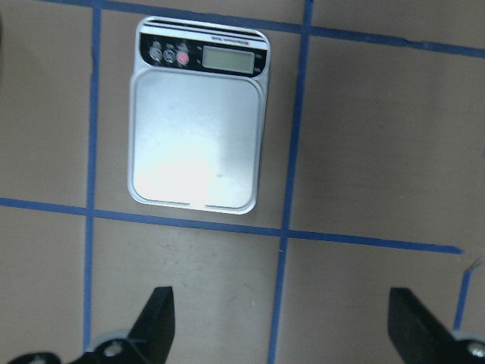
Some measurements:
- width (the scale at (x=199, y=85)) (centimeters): 14
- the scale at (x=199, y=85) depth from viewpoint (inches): 15
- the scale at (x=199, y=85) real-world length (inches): 8
